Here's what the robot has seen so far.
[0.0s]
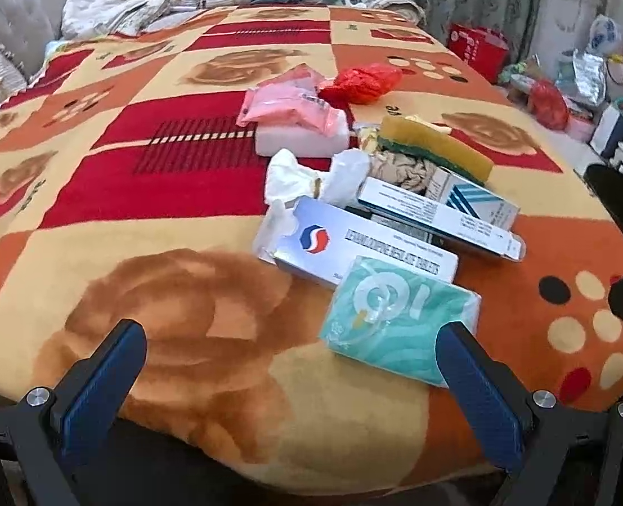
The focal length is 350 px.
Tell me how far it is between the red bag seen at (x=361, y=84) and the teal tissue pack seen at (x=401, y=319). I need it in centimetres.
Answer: 32.3cm
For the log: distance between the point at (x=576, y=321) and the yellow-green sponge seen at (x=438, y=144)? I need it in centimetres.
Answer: 18.4cm
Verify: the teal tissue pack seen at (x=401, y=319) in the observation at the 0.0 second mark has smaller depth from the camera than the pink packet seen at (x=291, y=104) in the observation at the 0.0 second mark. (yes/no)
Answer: yes
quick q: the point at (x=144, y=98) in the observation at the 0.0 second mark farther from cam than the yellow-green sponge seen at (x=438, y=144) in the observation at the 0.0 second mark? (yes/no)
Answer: yes
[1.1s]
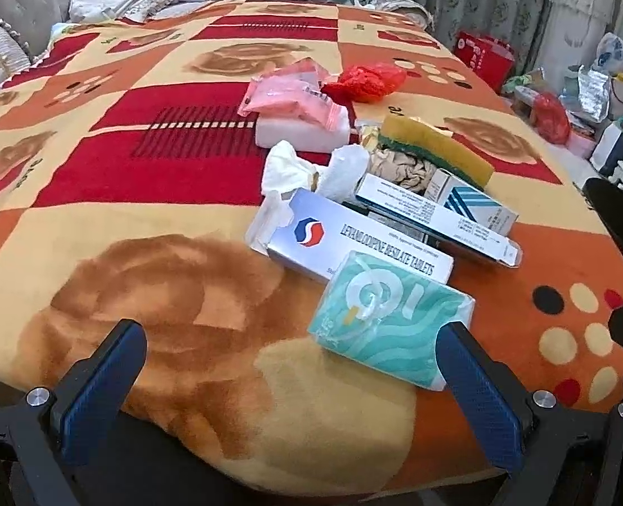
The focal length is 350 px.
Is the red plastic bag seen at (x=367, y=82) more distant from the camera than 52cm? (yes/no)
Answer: no
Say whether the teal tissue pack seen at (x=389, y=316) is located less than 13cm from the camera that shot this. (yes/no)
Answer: no
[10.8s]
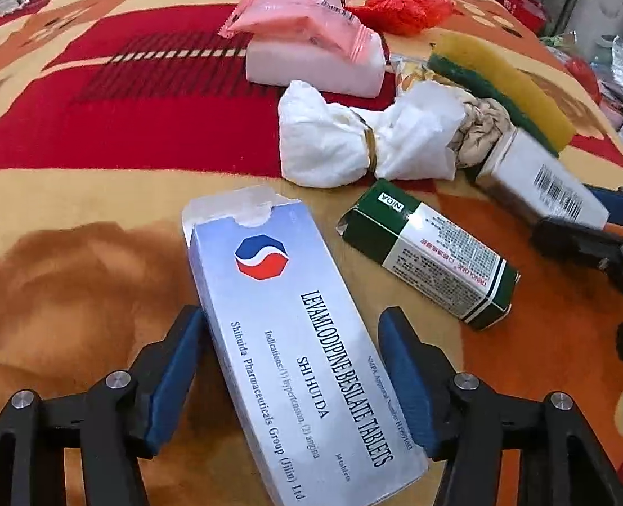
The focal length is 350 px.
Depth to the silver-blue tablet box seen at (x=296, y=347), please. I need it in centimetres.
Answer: 10.3cm
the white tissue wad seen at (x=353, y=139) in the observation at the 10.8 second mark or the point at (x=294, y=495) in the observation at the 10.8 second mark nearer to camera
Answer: the point at (x=294, y=495) in the observation at the 10.8 second mark
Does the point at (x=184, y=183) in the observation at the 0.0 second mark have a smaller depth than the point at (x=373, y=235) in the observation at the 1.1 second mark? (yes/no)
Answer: no
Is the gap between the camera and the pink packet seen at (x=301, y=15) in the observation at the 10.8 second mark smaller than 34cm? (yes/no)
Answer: yes
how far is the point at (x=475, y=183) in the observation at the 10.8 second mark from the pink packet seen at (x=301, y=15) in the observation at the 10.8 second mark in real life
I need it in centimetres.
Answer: 13.9cm
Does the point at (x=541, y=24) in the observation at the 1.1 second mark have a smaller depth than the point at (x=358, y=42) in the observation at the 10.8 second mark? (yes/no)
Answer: no
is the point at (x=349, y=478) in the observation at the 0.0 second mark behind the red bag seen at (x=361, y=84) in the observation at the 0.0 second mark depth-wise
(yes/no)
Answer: no
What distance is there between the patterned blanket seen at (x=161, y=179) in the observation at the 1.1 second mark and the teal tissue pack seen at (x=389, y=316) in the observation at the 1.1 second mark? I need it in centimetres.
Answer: 22.1cm
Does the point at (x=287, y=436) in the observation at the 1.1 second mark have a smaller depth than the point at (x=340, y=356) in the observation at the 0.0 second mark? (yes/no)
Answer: yes
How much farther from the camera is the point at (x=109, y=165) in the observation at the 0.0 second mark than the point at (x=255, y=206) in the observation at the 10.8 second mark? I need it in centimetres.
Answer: 18.1cm
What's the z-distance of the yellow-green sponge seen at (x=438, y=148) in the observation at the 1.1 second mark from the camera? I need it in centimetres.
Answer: 25.9cm
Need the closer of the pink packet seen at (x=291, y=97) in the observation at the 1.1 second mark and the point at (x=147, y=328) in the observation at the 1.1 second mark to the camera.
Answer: the point at (x=147, y=328) in the observation at the 1.1 second mark
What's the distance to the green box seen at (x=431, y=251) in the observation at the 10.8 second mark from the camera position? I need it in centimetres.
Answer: 12.7cm
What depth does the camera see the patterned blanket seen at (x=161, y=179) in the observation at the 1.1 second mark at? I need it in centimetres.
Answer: 27.7cm
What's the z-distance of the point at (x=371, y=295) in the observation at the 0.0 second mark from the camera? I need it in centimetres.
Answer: 17.6cm
